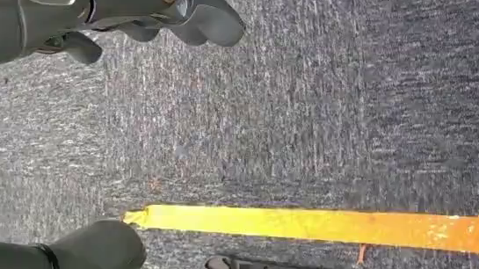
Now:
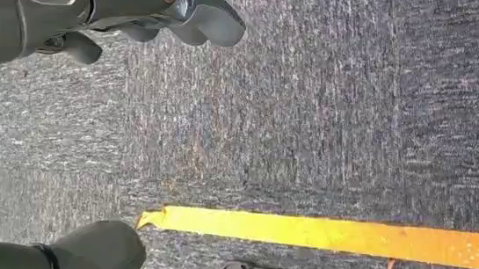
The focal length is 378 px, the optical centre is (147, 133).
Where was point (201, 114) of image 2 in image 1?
[179, 114]
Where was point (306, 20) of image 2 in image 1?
[275, 20]
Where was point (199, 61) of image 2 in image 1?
[175, 63]
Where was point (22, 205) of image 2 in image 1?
[6, 212]
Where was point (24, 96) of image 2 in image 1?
[5, 103]
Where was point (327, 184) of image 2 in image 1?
[301, 175]
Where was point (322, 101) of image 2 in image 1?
[293, 97]
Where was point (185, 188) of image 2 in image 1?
[166, 187]
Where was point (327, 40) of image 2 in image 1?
[296, 39]
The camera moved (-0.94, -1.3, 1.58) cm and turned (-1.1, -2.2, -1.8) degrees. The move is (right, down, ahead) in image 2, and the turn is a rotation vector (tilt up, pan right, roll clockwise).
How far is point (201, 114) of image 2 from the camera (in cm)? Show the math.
Same point in image 1: (179, 114)
Lens distortion: small
Corrected for the turn = (179, 114) rotated by (1.1, 2.2, 1.8) degrees = (194, 108)
Shift in x = 194 - 201 = -7 px, too small to triangulate
Depth ~ 70.2 cm
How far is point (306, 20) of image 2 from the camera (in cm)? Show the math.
Same point in image 1: (275, 20)
Lens distortion: small
Corrected for the turn = (275, 20) rotated by (1.1, 2.2, 1.8) degrees = (296, 15)
Shift in x = 296 - 306 = -10 px
Pixels from centre = 296 - 147 = 149 px
Depth = (focal length * move right - pixels from centre * move ahead) / shift = (378 * (-0.94) - 149 * 1.58) / (-10) = (-355.32 - 235.42) / (-10) = -590.74 / (-10) = 59.1 cm
